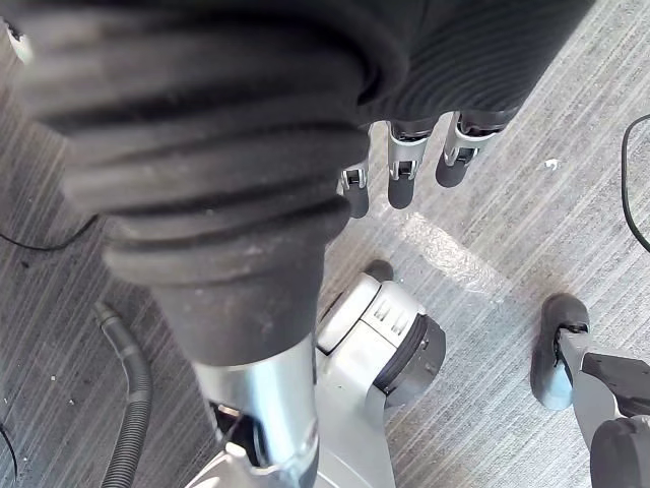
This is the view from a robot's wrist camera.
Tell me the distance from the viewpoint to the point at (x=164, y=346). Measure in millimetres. 688 mm, roughly.
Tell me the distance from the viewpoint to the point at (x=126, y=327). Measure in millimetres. 679 mm, roughly.
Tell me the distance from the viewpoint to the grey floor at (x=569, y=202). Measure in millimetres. 519 mm, roughly.
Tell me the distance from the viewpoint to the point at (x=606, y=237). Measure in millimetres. 514 mm, roughly.
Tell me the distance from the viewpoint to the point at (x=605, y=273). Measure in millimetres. 520 mm, roughly.
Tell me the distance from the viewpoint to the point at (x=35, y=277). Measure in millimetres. 745 mm, roughly.
